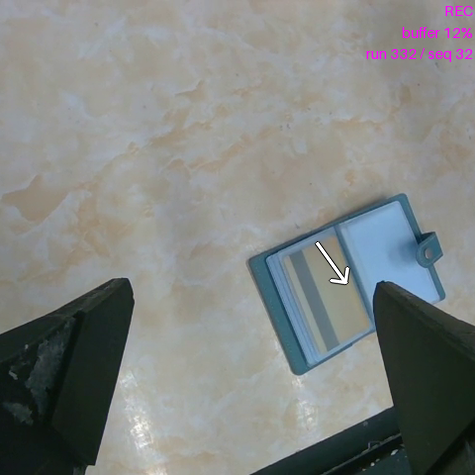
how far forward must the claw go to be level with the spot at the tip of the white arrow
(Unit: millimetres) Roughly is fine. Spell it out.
One hundred twenty-five millimetres.
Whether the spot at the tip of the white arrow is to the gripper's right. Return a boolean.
True
